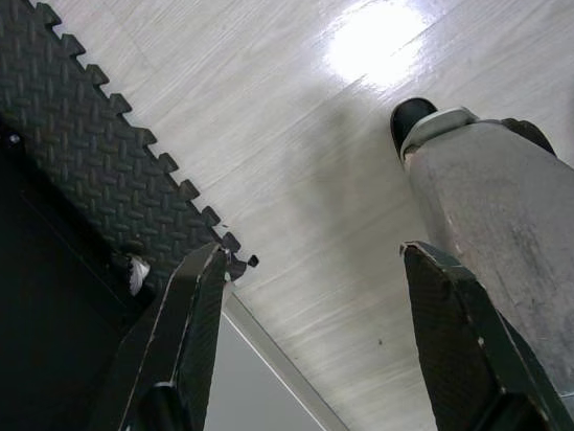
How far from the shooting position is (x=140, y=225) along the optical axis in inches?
25.73

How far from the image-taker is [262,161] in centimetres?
62.2

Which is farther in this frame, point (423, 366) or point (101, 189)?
point (101, 189)

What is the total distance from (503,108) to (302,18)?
0.940 ft

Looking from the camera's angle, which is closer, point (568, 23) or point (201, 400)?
point (201, 400)

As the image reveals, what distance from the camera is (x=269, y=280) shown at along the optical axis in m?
0.681

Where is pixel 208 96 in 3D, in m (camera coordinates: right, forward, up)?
(-0.110, 0.599, 0.166)

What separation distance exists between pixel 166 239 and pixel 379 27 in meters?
0.425

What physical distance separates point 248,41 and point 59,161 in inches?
12.92

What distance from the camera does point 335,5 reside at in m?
0.543

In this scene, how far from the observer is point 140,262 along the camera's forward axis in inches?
26.03

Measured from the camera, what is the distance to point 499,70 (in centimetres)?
54.1

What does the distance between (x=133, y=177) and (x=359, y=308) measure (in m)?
0.399

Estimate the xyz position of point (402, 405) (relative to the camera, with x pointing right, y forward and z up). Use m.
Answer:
(0.193, 0.716, -0.319)

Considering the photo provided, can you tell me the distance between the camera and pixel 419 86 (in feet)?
1.840

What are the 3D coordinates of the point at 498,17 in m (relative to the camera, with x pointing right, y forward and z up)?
(0.260, 0.522, 0.244)

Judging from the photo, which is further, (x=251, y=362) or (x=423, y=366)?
(x=251, y=362)

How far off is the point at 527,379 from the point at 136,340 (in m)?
0.064

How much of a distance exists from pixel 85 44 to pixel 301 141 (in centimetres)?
32.9

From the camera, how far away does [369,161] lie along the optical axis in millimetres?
604

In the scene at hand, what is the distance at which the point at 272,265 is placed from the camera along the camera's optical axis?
67.2cm
